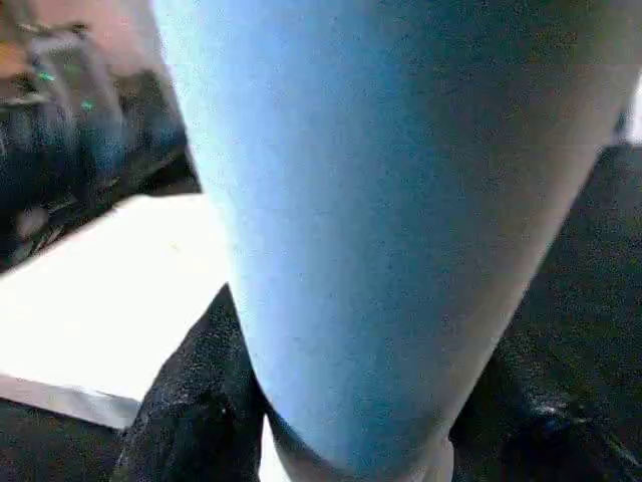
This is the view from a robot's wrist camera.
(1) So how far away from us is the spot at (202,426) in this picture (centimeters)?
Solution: It's about 6.2 cm away.
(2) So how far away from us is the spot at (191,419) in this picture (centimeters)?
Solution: It's about 6.2 cm away.
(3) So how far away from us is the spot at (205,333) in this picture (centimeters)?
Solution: It's about 8.0 cm away.
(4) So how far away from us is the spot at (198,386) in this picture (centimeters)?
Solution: It's about 6.8 cm away.
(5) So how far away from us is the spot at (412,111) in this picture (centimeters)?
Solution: It's about 3.7 cm away.
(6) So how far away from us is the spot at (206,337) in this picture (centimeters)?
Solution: It's about 7.8 cm away.
